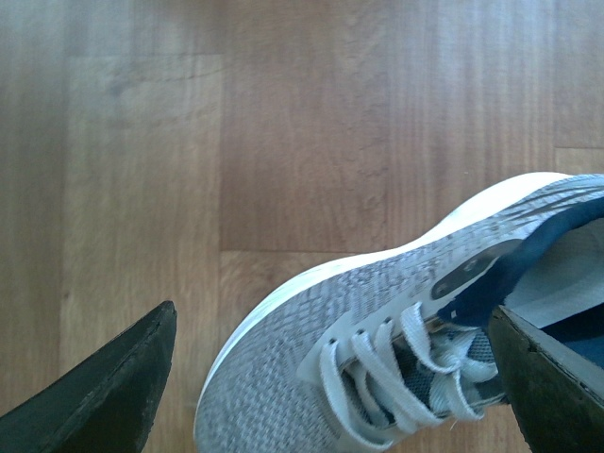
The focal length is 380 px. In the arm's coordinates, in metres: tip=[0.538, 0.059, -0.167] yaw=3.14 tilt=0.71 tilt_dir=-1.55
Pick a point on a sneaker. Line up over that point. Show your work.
Sneaker: pixel (365, 351)
Spot straight below the gripper: (320, 308)
Error right in the picture ≈ 0.018 m
Error up in the picture ≈ -0.017 m
Picture right, in the arm's axes = (cos(yaw), sin(yaw)) = (cos(3.14), sin(3.14)) = (-1.000, 0.002)
Picture up, in the arm's axes = (-sin(yaw), cos(yaw)) = (-0.002, -1.000)
Move = error right × picture right + error up × picture up = 0.018 × (-1.000, 0.002) + (-0.017) × (-0.002, -1.000) = (-0.018, 0.017) m
Goal = tip + move = (0.538, 0.059) + (-0.018, 0.017) = (0.520, 0.076) m
Length of the move = √((-0.018)² + 0.017²) = 0.025 m
Lined up to begin with (within 0.02 m)? 0.025 ≥ 0.02, so no
